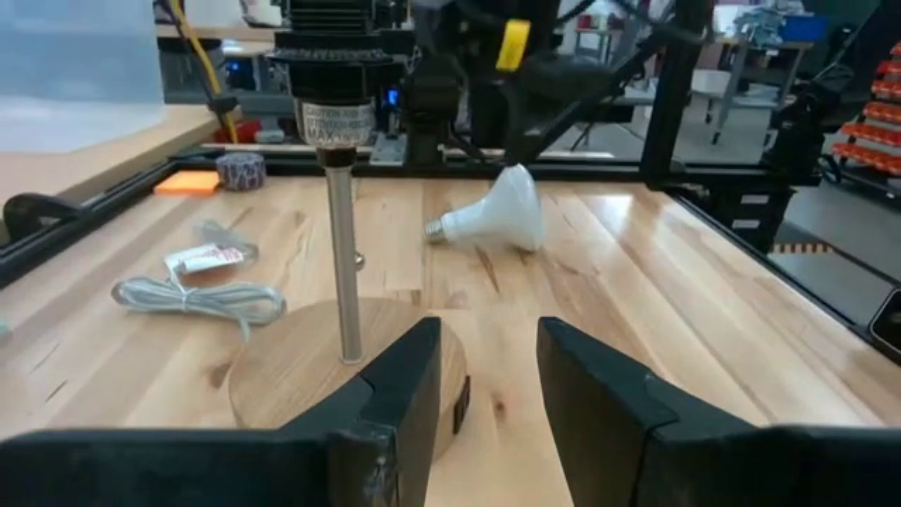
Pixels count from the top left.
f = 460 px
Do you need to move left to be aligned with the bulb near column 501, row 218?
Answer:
No.
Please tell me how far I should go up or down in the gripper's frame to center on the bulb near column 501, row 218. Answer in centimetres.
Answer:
6.8 cm down.
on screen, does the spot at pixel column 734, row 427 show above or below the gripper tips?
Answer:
Below.
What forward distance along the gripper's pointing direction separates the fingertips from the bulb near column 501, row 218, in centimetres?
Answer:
36.0 cm.
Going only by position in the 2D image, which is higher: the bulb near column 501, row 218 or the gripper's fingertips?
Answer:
The bulb near column 501, row 218.
